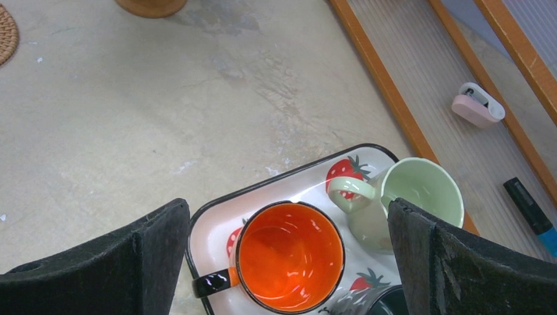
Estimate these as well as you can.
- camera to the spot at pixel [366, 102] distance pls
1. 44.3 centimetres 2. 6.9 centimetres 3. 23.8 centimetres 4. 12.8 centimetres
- 1.
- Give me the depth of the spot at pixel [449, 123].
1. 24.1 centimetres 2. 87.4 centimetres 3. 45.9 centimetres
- 3.
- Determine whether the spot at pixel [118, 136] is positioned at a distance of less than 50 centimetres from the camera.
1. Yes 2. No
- 1.
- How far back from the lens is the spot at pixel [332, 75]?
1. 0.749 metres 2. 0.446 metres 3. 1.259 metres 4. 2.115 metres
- 2.
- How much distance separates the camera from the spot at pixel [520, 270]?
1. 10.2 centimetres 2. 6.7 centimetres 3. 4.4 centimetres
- 2.
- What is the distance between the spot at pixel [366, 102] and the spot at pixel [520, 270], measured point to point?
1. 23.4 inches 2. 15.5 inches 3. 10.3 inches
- 2.
